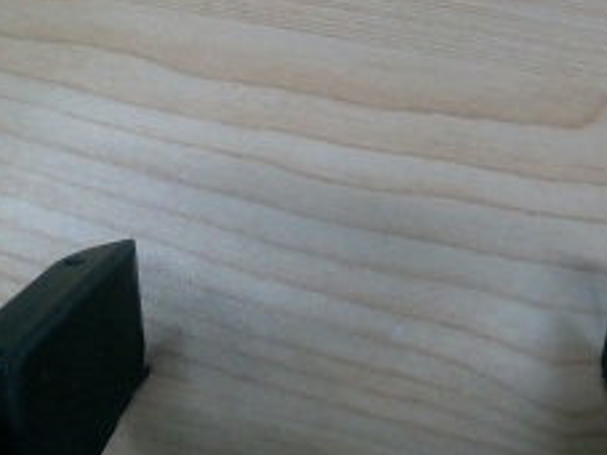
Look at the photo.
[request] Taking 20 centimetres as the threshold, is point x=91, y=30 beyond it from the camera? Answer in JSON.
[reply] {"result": false}
